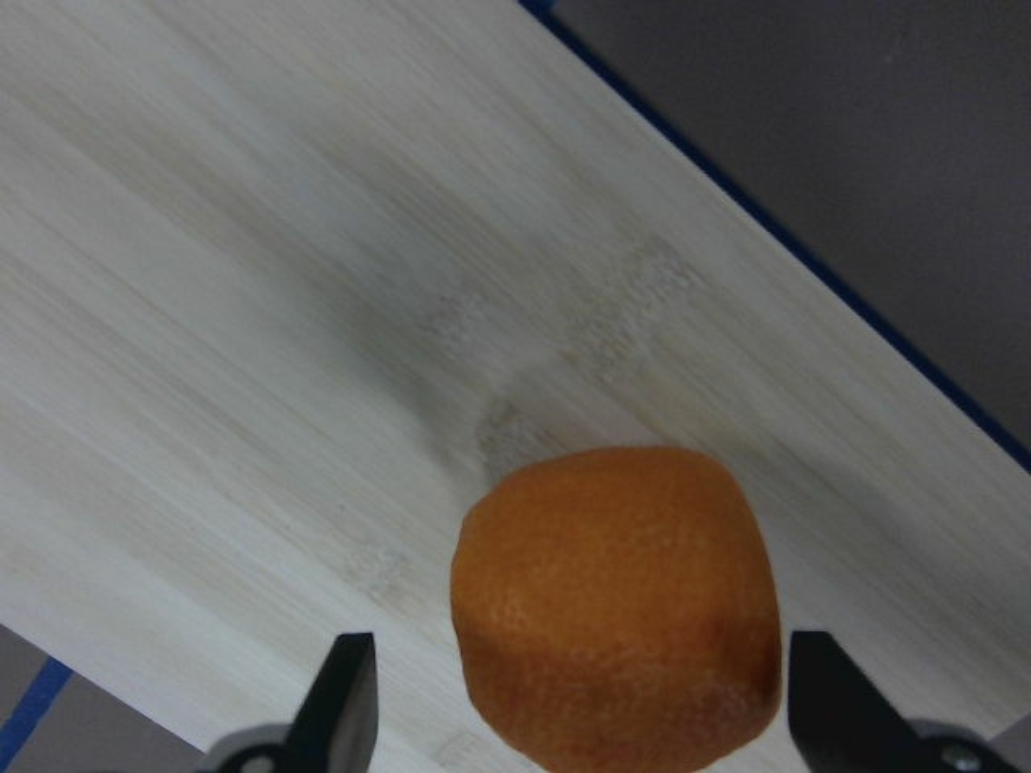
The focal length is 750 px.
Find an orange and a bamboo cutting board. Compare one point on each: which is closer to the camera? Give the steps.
Orange: pixel (614, 599), depth ≈ 13.8 cm
Bamboo cutting board: pixel (348, 258), depth ≈ 17.8 cm
Compare the depths: 13.8 < 17.8
Closer: orange
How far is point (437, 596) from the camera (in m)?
0.214
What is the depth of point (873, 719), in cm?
11.3
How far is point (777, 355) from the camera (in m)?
0.180
